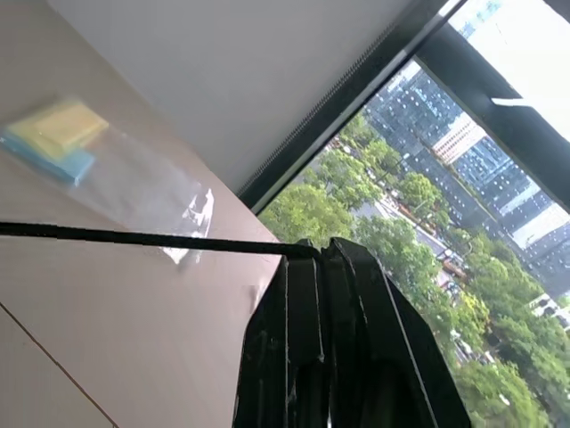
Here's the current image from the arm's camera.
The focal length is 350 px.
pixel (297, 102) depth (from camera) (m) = 0.798
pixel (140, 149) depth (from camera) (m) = 0.505
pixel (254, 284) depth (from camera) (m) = 0.479
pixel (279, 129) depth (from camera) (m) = 0.813
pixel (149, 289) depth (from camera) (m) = 0.345
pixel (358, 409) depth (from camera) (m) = 0.064
